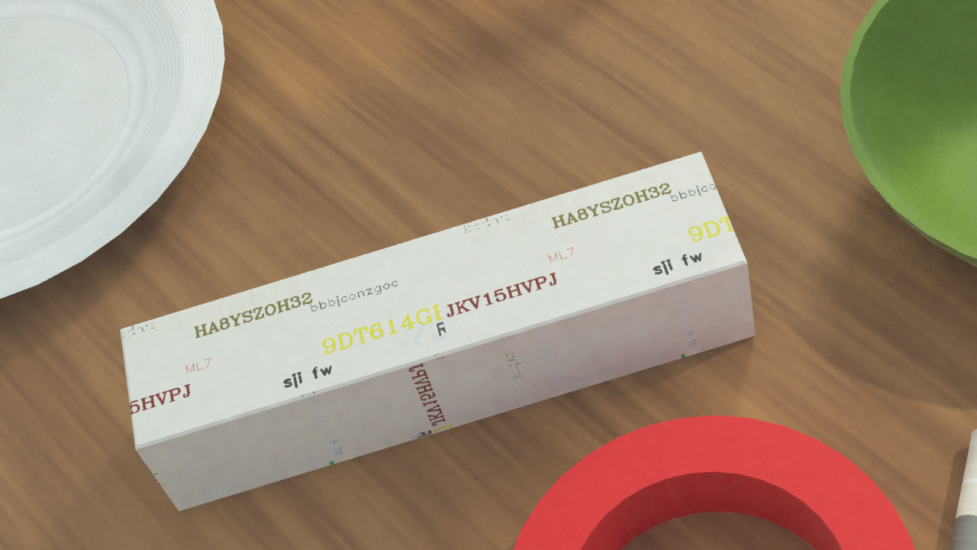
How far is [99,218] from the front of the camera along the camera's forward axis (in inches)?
23.54

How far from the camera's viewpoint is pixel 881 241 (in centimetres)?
55.0

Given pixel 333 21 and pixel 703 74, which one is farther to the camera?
pixel 333 21

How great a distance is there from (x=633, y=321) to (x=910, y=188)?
3.92 inches

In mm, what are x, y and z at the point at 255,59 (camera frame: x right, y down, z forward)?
(-86, -79, 646)

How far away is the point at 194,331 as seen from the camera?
52.9cm

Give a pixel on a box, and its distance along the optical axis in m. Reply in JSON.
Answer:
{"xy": [436, 332], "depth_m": 0.512}

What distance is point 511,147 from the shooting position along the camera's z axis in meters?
0.600

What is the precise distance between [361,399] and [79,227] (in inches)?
5.57

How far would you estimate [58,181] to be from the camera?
624 millimetres

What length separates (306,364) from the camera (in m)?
0.514

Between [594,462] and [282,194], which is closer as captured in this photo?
[594,462]

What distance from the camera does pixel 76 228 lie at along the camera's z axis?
0.598 metres

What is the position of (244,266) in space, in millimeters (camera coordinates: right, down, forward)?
(-82, -3, 591)

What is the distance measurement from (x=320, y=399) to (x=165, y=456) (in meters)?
0.049

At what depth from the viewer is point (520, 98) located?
612 millimetres

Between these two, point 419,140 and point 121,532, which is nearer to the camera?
point 121,532

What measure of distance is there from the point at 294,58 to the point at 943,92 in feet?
0.761
